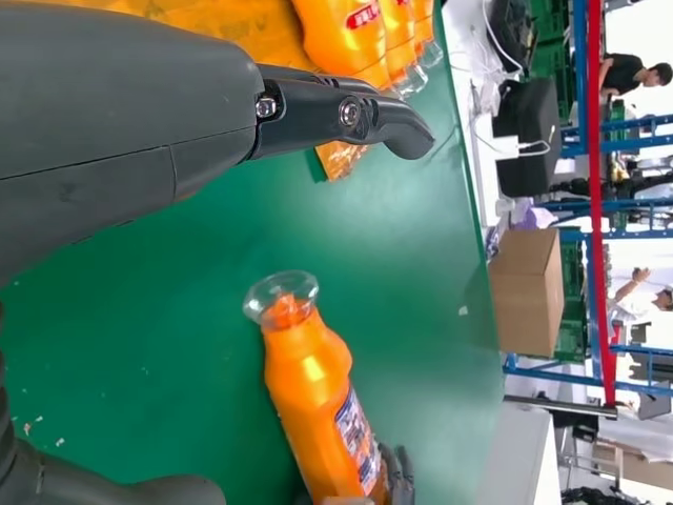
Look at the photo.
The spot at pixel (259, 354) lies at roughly 0.390 m from the camera.
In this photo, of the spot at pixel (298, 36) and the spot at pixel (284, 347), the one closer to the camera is the spot at pixel (284, 347).
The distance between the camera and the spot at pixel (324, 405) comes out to 0.363 m.
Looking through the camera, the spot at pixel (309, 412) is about 0.362 m away.
